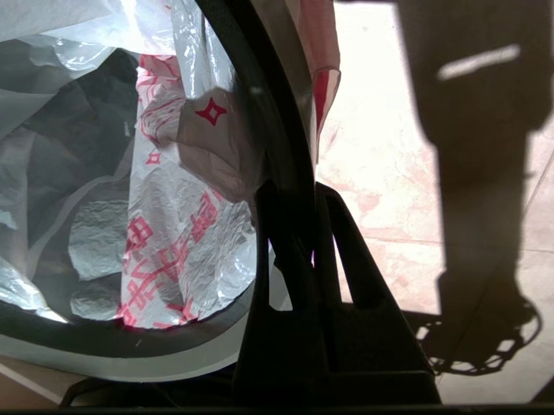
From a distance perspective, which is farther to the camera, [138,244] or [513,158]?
[513,158]

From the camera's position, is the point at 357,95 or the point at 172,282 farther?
the point at 357,95

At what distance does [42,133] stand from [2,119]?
2.0 centimetres

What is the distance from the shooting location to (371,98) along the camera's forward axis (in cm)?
37.5

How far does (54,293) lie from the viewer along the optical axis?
0.644 feet

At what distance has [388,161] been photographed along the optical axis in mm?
418

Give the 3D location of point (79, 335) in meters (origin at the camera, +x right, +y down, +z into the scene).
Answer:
(-0.105, 0.068, 0.195)

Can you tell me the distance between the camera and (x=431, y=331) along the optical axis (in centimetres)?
61.3

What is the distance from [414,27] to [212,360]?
31.8cm

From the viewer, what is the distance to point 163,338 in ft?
0.600

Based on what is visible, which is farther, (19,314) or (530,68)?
(530,68)

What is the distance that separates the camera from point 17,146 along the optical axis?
20.6cm

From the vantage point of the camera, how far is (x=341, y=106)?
0.385 metres

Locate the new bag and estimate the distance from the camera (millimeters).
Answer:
(165, 230), 184 millimeters

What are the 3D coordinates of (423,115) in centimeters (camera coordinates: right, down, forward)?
(15.0, -9.4, 37.8)

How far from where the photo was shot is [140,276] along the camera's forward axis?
185 millimetres

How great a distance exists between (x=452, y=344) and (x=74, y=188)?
640 millimetres
